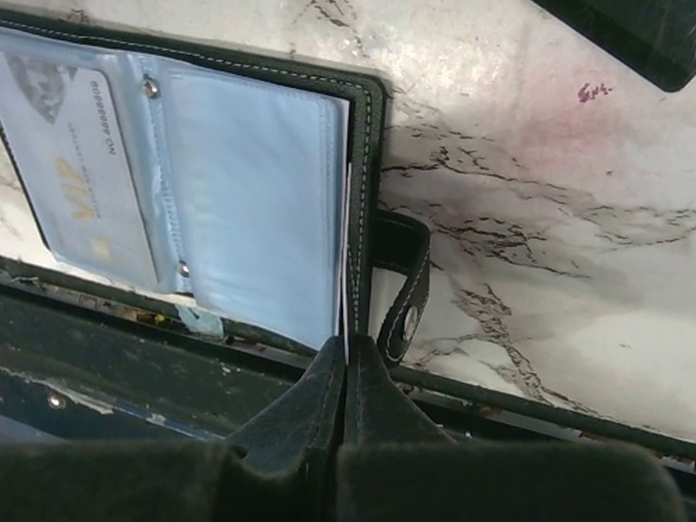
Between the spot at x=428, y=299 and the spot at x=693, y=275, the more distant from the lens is the spot at x=428, y=299.
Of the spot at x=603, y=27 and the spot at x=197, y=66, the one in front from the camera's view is the spot at x=603, y=27.
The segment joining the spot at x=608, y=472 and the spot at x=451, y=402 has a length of 0.18 meters.
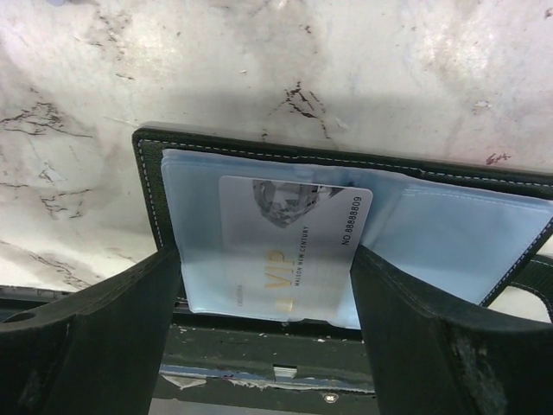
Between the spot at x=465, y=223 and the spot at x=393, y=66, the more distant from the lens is the spot at x=465, y=223.
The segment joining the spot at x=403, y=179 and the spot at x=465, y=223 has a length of 0.03 meters.
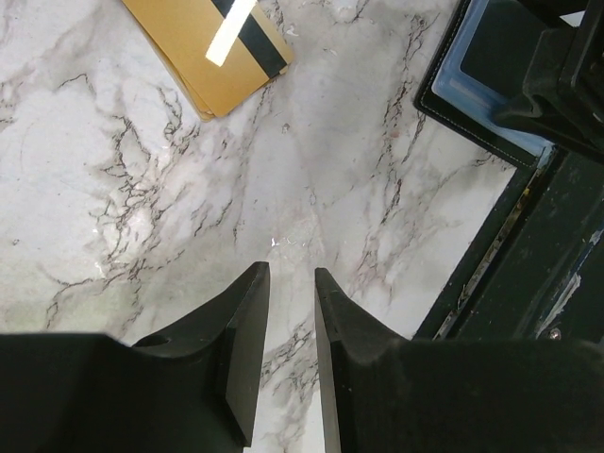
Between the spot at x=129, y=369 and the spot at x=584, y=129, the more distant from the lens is the spot at x=584, y=129.
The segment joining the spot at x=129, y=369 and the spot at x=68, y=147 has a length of 0.19 meters.
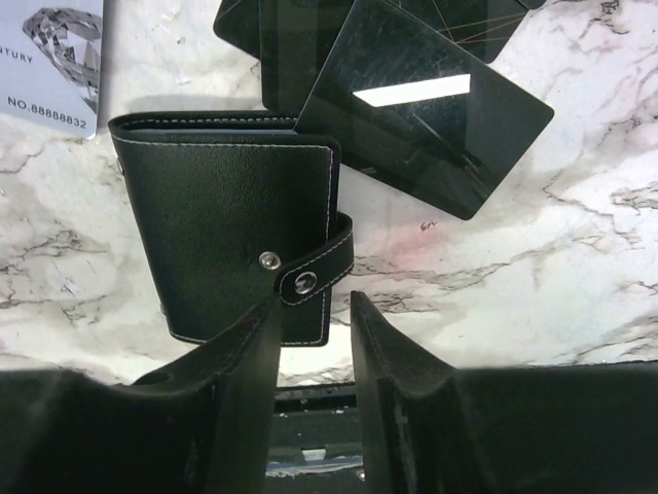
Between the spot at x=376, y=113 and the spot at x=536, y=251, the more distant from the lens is the spot at x=536, y=251.
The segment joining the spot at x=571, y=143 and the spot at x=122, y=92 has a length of 0.17 meters.
